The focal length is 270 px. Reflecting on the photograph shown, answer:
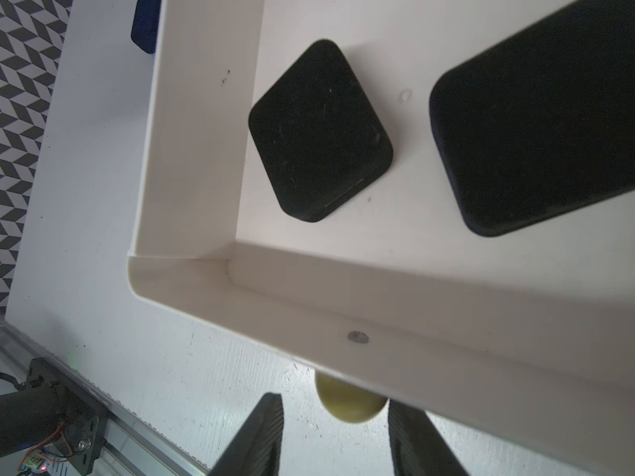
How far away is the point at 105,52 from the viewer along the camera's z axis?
42.4cm

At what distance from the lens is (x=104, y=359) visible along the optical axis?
0.312 metres

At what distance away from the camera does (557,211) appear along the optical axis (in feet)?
0.281

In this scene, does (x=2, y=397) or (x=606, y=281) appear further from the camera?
(x=2, y=397)

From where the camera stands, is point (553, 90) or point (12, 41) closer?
point (553, 90)

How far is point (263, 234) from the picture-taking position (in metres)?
0.153

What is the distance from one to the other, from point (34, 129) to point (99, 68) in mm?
194

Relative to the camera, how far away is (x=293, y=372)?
0.679 feet

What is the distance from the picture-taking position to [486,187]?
9.6cm

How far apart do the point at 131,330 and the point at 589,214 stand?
0.386 m

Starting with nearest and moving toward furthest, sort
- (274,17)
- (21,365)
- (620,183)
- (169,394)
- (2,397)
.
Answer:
1. (620,183)
2. (274,17)
3. (169,394)
4. (2,397)
5. (21,365)

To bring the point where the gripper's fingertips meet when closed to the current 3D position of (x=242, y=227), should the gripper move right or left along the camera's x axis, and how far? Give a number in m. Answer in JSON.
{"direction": "left", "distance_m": 0.050}

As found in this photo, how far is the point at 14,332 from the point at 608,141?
0.676 metres

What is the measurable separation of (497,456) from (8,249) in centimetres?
73.8

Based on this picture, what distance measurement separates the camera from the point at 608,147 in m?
0.082

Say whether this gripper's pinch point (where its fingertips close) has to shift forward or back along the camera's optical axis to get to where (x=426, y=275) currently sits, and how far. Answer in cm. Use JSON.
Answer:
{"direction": "forward", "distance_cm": 2.5}

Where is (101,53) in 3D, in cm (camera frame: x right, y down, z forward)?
(-33.8, -26.8, 42.8)

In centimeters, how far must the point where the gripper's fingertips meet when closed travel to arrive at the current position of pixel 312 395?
12.0

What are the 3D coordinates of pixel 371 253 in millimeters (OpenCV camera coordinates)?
(26, 7, 127)

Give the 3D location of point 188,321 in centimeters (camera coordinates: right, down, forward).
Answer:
(-13.0, 7.9, 26.4)

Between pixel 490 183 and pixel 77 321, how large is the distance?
0.472m

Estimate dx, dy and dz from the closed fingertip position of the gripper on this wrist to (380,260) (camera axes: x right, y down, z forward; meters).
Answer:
(0.024, -0.045, 0.032)

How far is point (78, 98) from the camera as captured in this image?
44.3cm

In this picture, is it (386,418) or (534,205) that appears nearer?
(534,205)

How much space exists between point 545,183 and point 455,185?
0.026 meters

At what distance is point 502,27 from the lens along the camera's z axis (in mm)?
111

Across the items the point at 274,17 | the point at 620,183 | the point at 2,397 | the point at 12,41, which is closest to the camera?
the point at 620,183
